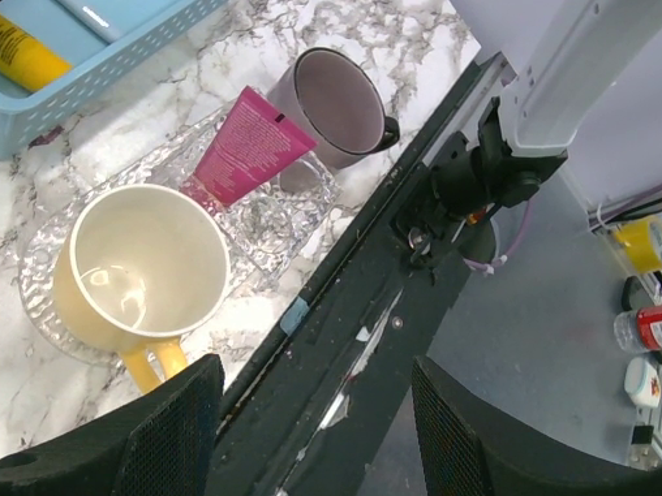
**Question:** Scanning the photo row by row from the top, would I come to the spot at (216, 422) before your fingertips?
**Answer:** no

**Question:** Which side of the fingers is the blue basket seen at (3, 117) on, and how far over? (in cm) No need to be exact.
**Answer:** 17 centimeters to the left

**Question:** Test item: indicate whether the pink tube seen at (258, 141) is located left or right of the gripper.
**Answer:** left

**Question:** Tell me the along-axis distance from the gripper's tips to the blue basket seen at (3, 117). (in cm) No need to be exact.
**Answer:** 16 centimeters

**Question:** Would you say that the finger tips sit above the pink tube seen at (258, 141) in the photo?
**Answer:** no

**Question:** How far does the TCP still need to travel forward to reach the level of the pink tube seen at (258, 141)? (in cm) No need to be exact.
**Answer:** 17 centimeters

